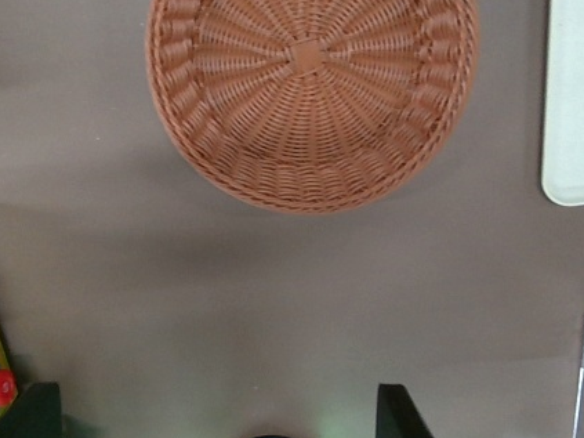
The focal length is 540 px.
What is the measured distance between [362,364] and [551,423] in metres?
0.265

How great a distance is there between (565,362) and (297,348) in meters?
0.328

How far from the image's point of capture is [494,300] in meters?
0.635

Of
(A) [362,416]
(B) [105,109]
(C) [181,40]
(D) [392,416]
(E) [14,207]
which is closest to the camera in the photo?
(D) [392,416]

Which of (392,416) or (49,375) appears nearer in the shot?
(392,416)

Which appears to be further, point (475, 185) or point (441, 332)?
point (441, 332)

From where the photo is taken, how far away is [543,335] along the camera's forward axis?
25.76 inches

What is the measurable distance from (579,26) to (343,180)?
0.266 meters

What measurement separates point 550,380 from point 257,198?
447mm

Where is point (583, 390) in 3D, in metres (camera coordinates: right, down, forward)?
(0.363, 0.214, 0.685)

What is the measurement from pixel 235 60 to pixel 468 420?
534 mm

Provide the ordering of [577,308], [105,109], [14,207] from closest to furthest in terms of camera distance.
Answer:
[105,109], [14,207], [577,308]

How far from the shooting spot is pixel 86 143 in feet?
1.810

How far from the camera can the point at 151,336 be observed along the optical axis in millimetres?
641

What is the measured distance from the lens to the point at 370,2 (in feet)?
1.636

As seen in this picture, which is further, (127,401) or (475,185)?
(127,401)

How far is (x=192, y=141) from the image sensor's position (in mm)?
505

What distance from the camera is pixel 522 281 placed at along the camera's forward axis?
2.055 ft

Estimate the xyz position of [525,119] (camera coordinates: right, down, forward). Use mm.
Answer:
(237, -101, 556)

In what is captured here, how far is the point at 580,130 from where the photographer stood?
1.841ft

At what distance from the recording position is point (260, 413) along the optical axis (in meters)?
0.689

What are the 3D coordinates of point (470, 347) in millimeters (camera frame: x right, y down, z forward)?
(214, 155, 658)

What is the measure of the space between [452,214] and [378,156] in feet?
0.386
